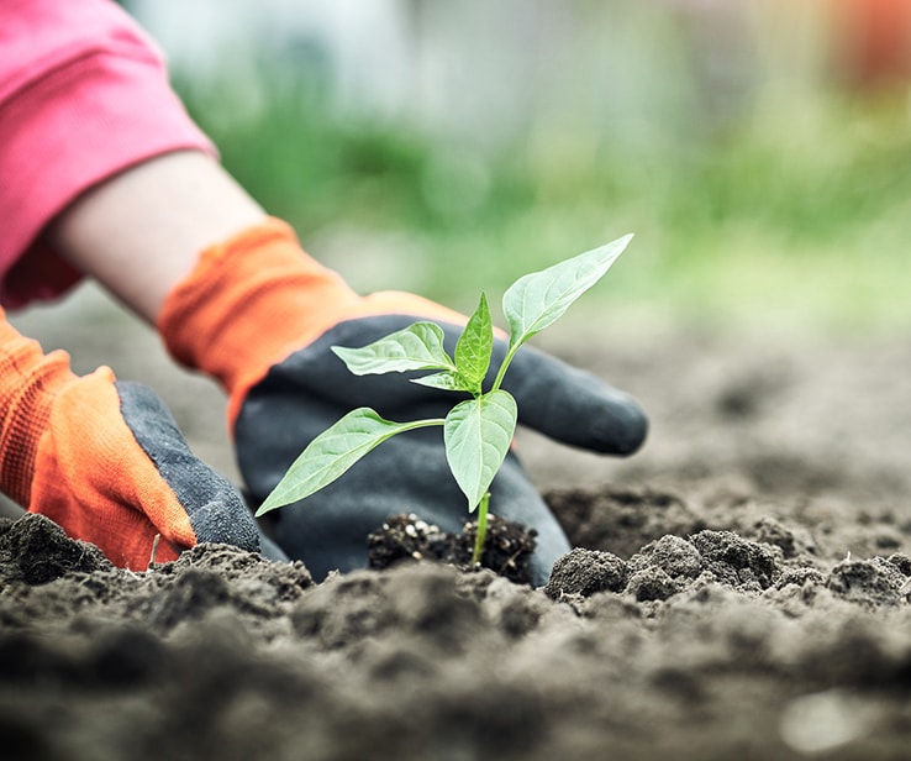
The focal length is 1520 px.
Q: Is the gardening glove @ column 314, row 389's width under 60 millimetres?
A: no
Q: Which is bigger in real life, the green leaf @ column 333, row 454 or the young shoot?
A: young shoot
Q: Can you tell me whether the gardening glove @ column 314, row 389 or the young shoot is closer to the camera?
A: young shoot
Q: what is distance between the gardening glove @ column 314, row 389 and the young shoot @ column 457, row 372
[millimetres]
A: 108
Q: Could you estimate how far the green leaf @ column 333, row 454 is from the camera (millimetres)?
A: 483
